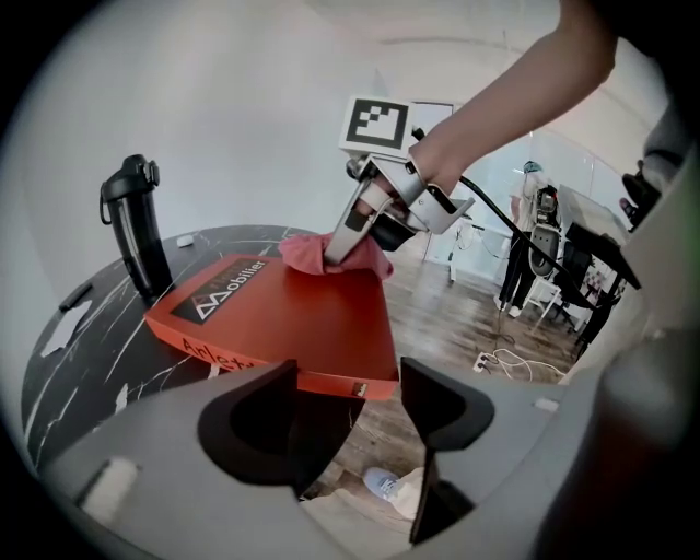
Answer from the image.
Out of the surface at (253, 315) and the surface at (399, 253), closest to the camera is the surface at (253, 315).
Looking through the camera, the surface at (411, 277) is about 179.7 cm away.
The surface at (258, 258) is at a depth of 23.4 cm.
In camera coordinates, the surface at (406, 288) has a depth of 159.4 cm.
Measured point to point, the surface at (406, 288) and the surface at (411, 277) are 26.9 cm apart.
